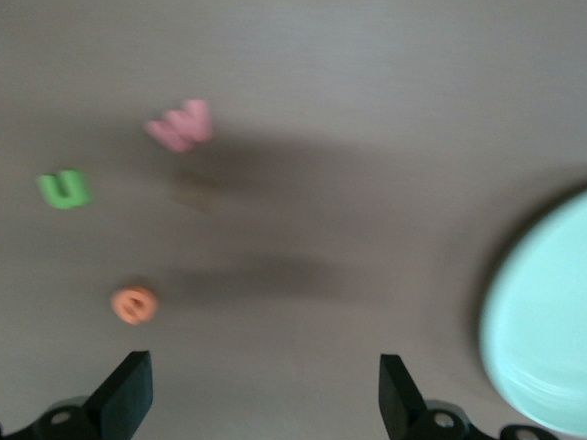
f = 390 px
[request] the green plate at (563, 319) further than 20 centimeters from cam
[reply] Yes
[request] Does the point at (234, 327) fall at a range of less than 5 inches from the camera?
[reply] No
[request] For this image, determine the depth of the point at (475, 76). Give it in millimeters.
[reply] 235
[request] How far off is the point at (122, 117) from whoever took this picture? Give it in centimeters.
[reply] 24.2
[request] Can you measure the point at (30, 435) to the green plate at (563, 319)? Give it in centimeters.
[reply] 31.8
